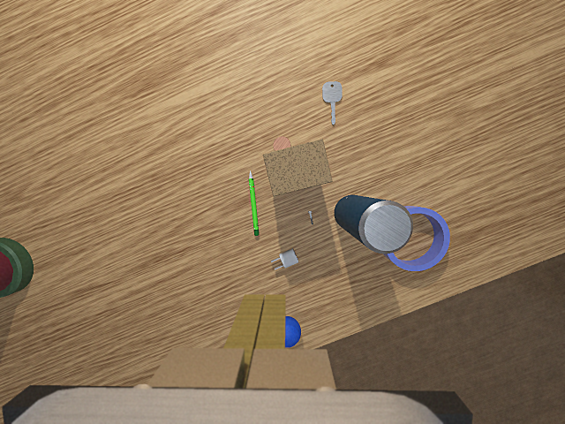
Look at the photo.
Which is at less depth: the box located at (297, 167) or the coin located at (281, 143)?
The box.
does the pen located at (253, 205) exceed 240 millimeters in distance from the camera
Yes.
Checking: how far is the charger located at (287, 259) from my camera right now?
~364 millimeters.
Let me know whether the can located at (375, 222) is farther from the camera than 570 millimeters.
No.
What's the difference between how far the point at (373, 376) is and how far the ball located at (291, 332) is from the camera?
~930 millimeters.
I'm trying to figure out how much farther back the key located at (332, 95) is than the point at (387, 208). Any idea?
~114 millimeters.
